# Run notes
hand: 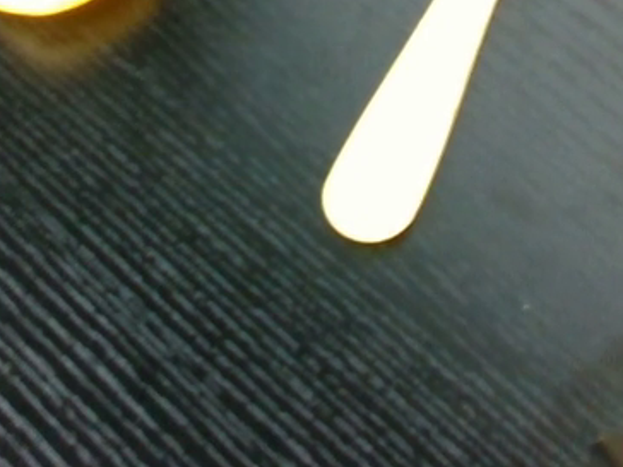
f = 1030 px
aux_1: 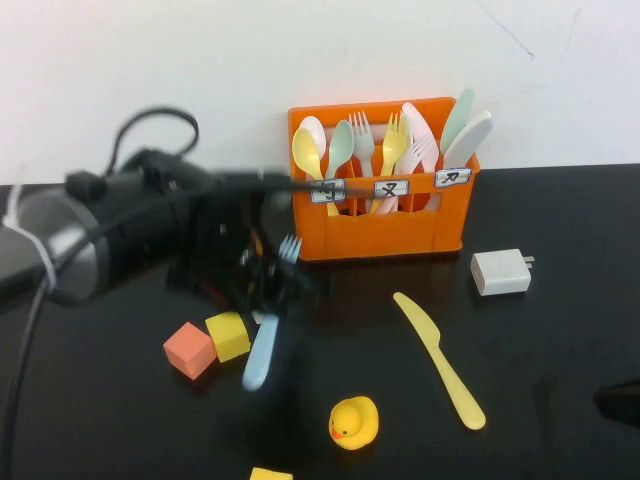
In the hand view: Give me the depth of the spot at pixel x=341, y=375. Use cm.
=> About 24.1 cm
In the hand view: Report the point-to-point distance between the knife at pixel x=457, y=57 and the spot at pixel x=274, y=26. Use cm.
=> About 4.8 cm
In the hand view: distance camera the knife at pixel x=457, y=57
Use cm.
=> About 26.5 cm
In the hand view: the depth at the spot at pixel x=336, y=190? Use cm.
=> About 25.4 cm
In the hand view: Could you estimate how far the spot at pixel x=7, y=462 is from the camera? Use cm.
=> About 23.7 cm
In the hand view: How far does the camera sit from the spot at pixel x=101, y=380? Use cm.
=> About 24.2 cm
